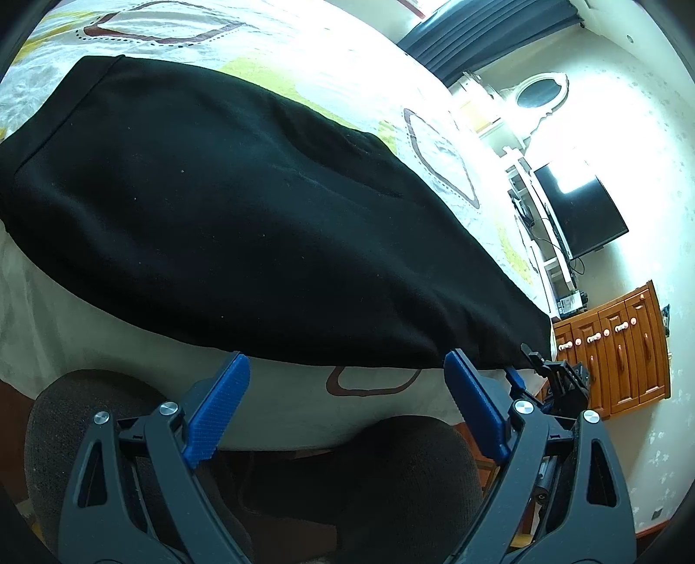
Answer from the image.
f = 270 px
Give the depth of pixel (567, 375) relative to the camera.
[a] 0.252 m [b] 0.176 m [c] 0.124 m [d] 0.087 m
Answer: a
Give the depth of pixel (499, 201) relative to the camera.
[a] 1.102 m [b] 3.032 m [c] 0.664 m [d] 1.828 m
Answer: c
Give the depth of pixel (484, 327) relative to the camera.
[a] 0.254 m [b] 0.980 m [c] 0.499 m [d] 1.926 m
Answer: a
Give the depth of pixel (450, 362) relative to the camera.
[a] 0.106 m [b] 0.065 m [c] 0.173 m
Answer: a
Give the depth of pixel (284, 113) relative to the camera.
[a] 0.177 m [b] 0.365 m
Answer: a
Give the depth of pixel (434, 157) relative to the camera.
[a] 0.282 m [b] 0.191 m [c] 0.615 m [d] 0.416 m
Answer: d
